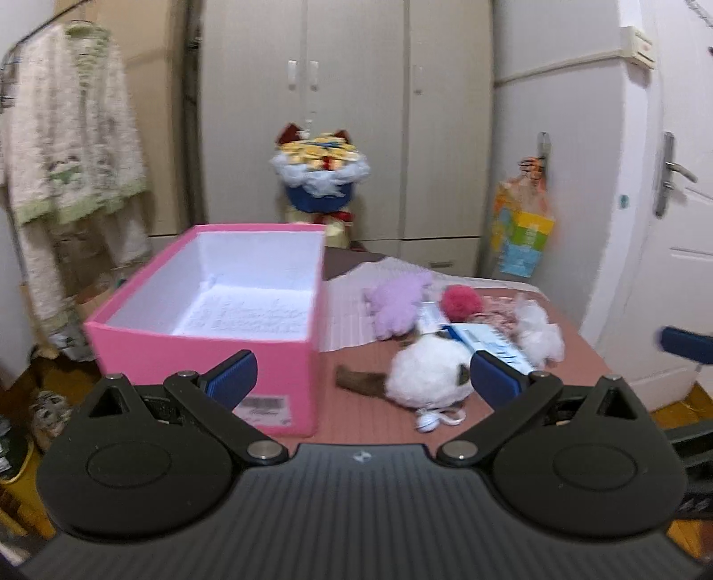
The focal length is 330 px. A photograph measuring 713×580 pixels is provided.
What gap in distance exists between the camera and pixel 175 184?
3.538 feet

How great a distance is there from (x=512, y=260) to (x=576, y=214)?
0.746 ft

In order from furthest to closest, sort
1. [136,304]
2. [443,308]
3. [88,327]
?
[443,308] > [136,304] > [88,327]

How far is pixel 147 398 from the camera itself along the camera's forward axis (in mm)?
78

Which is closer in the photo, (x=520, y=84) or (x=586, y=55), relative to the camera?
(x=586, y=55)

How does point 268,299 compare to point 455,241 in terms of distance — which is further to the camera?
point 455,241

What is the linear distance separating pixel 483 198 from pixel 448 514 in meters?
1.29

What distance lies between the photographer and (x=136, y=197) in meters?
1.02

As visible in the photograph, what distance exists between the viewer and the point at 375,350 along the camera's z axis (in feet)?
1.27

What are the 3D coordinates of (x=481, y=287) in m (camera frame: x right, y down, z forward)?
(0.212, 0.021, 0.556)

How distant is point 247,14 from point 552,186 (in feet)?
3.56

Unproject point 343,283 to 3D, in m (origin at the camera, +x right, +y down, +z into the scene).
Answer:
(-0.026, 0.013, 0.537)

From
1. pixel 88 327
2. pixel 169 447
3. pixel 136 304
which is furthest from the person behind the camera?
pixel 136 304

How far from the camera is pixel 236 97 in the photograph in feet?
2.97

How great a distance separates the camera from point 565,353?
1.232 feet

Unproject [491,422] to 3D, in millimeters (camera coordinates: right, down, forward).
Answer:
(31, 34, 68)

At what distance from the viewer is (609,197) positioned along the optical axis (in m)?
0.59

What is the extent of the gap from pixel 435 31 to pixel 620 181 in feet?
2.63

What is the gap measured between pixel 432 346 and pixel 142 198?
1244 millimetres

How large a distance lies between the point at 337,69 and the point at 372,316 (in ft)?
2.85

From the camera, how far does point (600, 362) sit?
0.35 metres

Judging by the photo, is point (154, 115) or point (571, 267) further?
point (154, 115)

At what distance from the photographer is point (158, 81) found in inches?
35.01
